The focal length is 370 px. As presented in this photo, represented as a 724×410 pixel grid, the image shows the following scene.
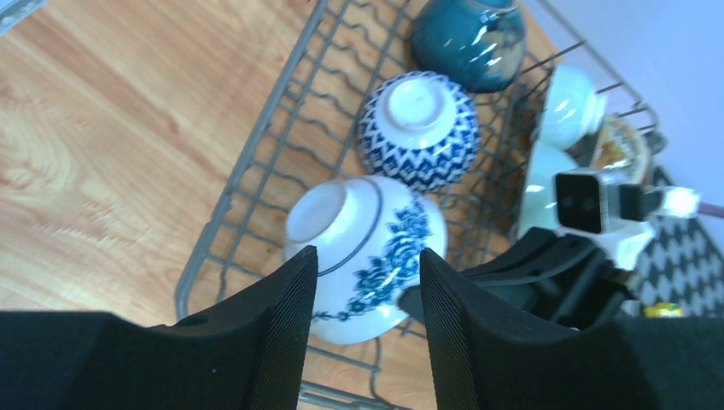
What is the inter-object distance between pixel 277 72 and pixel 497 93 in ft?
0.931

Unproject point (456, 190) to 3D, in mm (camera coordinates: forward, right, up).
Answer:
(423, 101, 20)

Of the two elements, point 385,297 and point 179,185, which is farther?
point 179,185

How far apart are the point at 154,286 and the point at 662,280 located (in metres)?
0.709

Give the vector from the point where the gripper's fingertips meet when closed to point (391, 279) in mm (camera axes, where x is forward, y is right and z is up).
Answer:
(50, 13, -20)

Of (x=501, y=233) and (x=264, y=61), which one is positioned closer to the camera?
(x=264, y=61)

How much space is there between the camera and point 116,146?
27.1 centimetres

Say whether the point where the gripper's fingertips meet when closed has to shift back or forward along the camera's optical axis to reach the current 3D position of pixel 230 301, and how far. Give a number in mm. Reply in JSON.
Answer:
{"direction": "back", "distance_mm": 59}

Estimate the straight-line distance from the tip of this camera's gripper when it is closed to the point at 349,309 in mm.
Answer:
64

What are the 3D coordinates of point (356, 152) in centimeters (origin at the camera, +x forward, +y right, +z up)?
(36.6, -1.2, 5.6)

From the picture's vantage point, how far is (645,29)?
46.8 cm

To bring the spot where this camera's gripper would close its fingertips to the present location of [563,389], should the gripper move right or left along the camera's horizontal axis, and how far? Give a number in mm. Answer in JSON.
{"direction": "right", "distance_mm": 25}

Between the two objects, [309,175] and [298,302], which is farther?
[309,175]

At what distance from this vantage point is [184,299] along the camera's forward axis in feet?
0.927

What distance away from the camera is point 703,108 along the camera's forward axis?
0.510 metres

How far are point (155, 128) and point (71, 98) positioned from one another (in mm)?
55

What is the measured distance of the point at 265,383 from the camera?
0.077 meters

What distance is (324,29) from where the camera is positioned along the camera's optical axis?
36.4 cm

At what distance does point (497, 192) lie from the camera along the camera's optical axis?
0.454 m

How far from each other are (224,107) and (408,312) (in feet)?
0.756

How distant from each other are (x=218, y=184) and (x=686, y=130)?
657 millimetres

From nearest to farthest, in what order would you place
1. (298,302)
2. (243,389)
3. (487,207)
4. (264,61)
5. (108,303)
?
(243,389) → (298,302) → (108,303) → (264,61) → (487,207)

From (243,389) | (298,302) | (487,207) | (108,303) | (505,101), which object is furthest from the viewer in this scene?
(505,101)

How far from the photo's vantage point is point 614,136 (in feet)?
1.361

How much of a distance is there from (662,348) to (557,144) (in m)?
0.447

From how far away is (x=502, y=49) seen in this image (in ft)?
1.122

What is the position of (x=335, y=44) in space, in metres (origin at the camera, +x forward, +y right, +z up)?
(0.365, -0.032, 0.163)
